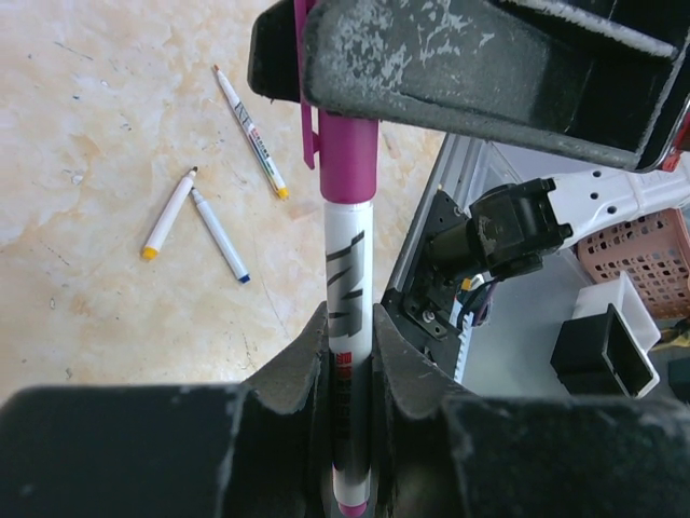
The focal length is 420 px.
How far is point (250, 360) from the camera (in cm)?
32.2
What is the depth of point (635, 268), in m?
0.749
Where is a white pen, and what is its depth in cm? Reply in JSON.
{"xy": [211, 221], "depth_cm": 32.9}
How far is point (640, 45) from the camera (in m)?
0.080
